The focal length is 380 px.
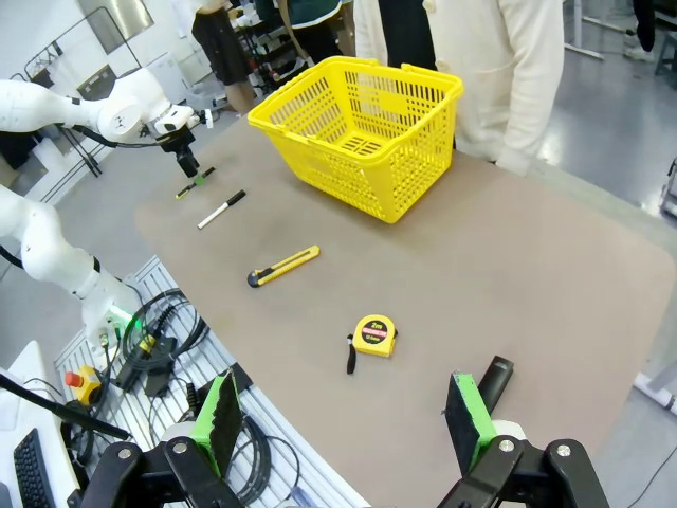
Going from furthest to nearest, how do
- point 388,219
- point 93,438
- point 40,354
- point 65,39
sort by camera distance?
point 65,39
point 40,354
point 93,438
point 388,219

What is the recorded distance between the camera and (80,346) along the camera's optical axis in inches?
37.44

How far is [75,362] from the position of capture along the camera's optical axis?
0.93 meters

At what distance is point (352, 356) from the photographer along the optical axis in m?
0.55

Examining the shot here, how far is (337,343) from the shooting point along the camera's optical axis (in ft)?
1.90

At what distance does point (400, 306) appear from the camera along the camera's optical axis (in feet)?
1.92

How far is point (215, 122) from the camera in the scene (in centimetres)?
324.8

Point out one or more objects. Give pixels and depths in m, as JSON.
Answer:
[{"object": "stapler", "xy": [493, 376], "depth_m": 0.441}]

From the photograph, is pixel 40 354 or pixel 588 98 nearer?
pixel 40 354

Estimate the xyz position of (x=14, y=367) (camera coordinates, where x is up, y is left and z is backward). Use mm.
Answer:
(-347, 1069, -902)

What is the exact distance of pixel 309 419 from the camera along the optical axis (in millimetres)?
517

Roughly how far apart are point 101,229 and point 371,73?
3008 millimetres

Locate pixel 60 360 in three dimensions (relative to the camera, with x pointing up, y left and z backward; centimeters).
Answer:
(-30.6, 86.8, -95.0)

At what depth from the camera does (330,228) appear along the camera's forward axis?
0.73 metres

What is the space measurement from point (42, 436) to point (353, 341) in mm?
889

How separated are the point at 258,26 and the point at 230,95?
1.03 meters

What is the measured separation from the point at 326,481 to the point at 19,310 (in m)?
3.52

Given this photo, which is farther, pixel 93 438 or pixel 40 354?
pixel 40 354
